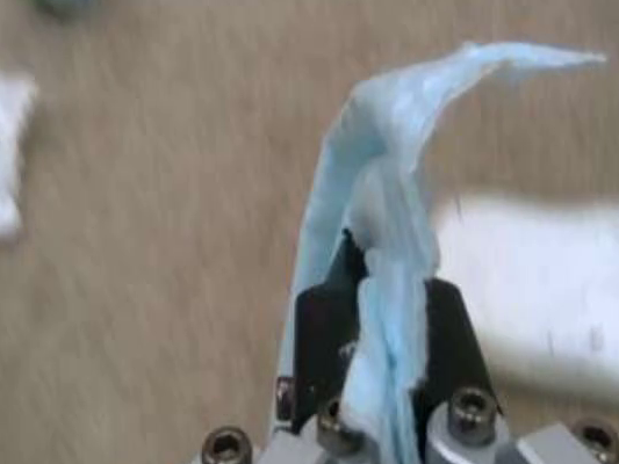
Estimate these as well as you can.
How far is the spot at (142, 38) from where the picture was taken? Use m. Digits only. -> 0.446
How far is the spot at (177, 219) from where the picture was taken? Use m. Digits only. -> 0.343
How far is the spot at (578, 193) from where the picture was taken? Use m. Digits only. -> 0.328
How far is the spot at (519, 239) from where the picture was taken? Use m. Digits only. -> 0.285
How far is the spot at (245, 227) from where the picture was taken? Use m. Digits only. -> 0.335
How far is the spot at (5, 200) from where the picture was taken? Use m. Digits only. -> 0.351
